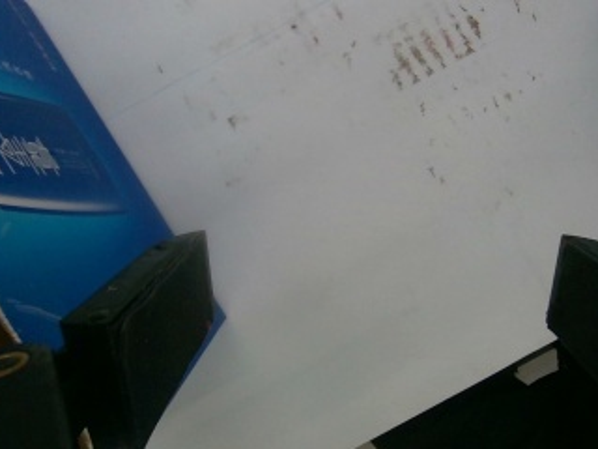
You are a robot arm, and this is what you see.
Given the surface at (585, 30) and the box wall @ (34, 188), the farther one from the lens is the surface at (585, 30).
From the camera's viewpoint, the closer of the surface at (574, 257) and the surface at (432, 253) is the surface at (574, 257).
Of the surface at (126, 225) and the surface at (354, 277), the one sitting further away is the surface at (354, 277).
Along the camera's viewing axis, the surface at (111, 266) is 203 millimetres out.
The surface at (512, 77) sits 275 millimetres from the camera.
